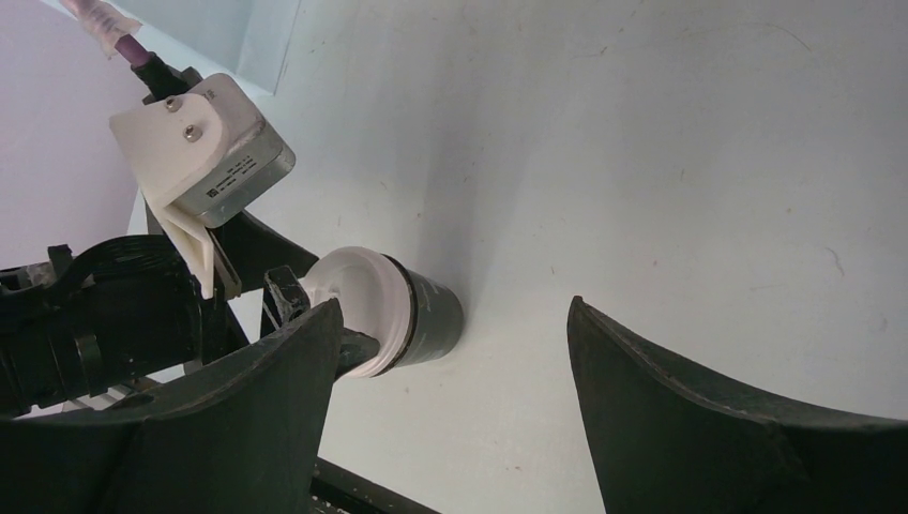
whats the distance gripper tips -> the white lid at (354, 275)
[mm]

Close to 179 mm.

